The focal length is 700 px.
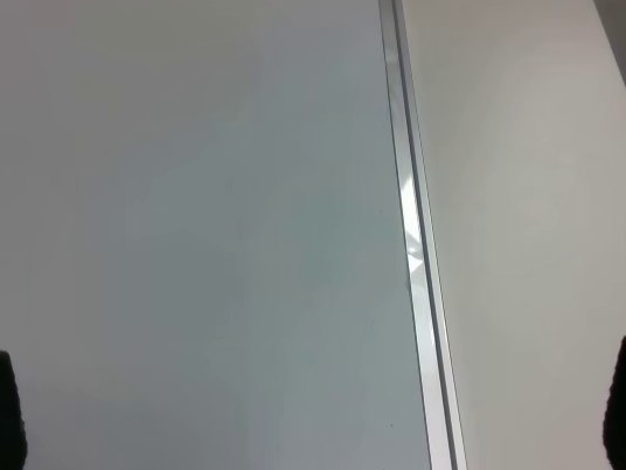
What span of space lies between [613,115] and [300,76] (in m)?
0.25

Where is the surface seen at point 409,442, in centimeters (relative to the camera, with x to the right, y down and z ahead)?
(5.3, 11.4, 38.9)

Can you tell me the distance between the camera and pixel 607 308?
44.9cm

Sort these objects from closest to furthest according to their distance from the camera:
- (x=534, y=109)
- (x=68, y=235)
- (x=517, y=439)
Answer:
(x=517, y=439), (x=68, y=235), (x=534, y=109)

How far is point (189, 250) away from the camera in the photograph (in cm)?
46.4

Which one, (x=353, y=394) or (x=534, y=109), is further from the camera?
(x=534, y=109)

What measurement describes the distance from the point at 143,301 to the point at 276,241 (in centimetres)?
9.5

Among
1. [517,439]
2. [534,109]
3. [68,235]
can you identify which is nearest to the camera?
[517,439]

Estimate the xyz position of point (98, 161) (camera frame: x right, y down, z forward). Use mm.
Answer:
(-154, -52, 504)

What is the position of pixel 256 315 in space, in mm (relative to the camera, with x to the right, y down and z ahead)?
(-35, 50, 437)

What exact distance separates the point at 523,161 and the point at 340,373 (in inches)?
8.87

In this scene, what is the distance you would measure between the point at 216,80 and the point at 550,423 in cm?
35.0

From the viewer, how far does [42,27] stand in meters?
0.59

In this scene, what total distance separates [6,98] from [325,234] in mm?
268

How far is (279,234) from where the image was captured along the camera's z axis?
1.561ft

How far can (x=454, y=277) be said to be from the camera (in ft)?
1.51

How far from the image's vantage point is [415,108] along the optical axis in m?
0.56

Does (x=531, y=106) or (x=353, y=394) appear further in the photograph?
(x=531, y=106)

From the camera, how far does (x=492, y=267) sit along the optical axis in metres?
0.47

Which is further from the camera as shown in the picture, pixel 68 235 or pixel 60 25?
pixel 60 25

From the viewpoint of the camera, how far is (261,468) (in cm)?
37.8

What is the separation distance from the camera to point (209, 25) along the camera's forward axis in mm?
601

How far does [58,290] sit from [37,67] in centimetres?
21.0
